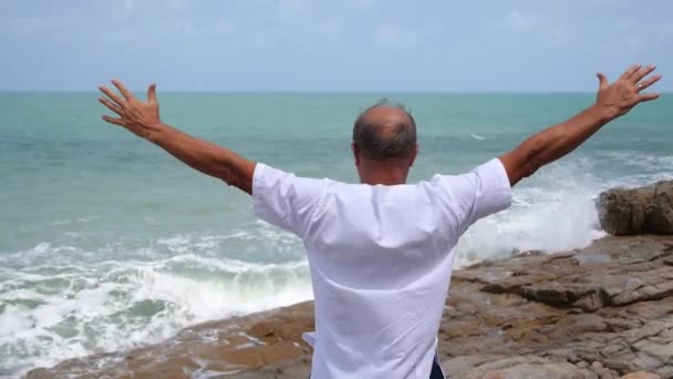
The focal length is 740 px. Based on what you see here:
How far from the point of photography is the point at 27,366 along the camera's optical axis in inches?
317

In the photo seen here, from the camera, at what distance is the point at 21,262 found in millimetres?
12539

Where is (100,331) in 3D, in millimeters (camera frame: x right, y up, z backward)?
(-2913, -1753, -9062)

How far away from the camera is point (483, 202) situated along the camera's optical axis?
1.77 m

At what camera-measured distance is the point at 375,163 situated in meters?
1.82

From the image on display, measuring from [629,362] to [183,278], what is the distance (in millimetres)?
7686

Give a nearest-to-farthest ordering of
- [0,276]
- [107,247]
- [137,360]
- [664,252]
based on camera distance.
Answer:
[137,360]
[664,252]
[0,276]
[107,247]

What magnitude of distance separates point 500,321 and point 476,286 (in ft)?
4.91

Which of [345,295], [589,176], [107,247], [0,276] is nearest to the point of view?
[345,295]

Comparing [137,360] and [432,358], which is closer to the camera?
[432,358]

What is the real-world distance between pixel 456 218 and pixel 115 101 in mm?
933

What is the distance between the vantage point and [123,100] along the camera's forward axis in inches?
75.3

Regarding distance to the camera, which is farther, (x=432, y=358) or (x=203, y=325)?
(x=203, y=325)

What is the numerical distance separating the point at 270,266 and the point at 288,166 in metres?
16.3

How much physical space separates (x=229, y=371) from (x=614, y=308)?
378 cm

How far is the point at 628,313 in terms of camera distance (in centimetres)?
689

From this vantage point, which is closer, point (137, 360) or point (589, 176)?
point (137, 360)

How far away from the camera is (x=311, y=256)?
176 cm

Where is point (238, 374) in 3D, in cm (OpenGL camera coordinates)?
(-85, -160, -638)

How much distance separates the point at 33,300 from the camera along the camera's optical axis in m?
10.2

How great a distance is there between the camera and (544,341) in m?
6.79

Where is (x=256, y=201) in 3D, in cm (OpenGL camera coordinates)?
(-19, -3, -175)

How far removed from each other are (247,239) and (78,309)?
4814 mm
